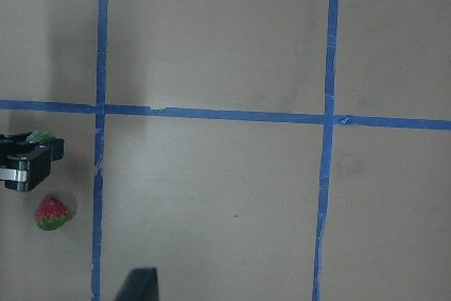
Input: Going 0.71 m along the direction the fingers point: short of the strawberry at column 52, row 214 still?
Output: No
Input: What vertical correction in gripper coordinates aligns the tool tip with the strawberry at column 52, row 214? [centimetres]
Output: down by 9.9
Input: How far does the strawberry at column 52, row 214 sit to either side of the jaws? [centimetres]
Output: left by 24.2
